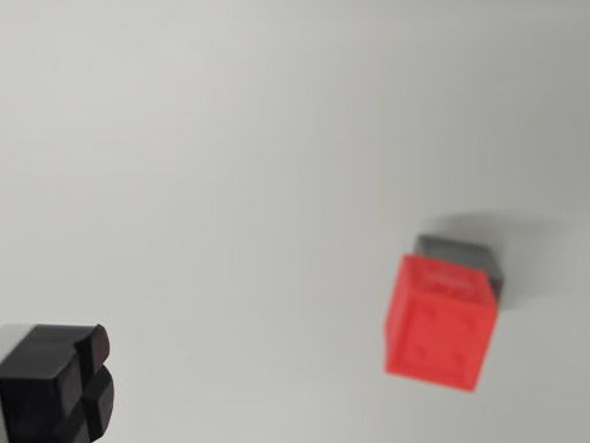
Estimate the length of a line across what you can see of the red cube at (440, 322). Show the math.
Actual size ≈ 7.4 cm
Edges: (426, 380), (455, 264)
Size in pixels = √((455 − 426)² + (380 − 264)²) = 120 px
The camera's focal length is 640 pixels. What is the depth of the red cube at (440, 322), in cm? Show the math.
Depth = focal length × actual size / size in pixels = 640 × 7.4 / 120 = 39.5 cm
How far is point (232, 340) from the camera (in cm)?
48.0
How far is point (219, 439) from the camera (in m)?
0.505
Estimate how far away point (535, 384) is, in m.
0.498
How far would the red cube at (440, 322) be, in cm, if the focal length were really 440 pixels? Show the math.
Depth = focal length × actual size / size in pixels = 440 × 7.4 / 120 = 27.1 cm
